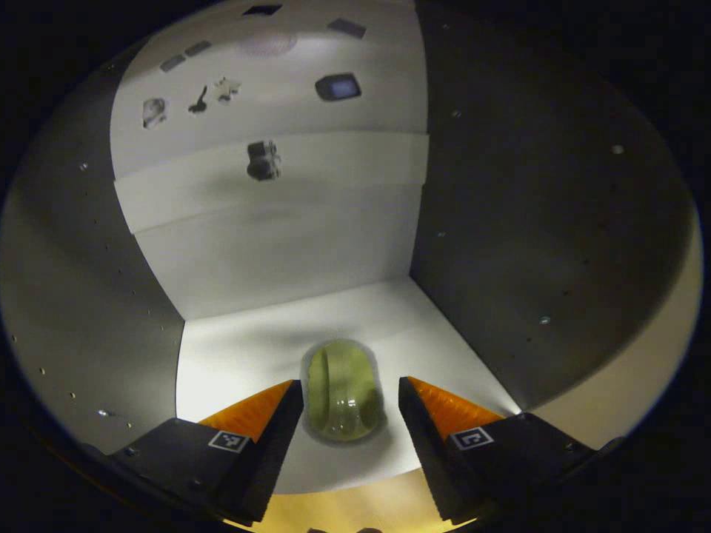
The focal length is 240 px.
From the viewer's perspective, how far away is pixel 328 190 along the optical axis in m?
0.241

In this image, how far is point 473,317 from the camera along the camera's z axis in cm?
22.8

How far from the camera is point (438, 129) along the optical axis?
0.677 feet

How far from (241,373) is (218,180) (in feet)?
0.756

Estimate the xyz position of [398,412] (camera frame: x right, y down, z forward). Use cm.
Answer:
(4.2, 15.4, 17.8)

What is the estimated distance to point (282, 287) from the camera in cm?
29.7

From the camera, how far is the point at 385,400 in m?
0.192

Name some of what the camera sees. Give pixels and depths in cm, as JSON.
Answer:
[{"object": "yellow-green tape roll", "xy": [344, 400], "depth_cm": 16.5}, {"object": "cabinet", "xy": [289, 252], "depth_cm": 27.0}]

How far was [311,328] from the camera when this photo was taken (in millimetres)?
276

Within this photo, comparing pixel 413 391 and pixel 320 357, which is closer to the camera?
pixel 413 391

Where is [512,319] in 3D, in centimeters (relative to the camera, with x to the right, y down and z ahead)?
(14.1, 5.3, 17.3)

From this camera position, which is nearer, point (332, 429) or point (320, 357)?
point (332, 429)

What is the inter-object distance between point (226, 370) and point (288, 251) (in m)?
0.176

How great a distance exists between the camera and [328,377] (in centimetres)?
18.4

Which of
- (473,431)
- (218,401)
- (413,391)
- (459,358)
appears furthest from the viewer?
(459,358)

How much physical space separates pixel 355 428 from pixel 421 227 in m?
0.267

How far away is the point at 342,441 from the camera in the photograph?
0.153m

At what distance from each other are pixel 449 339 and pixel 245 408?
0.764ft
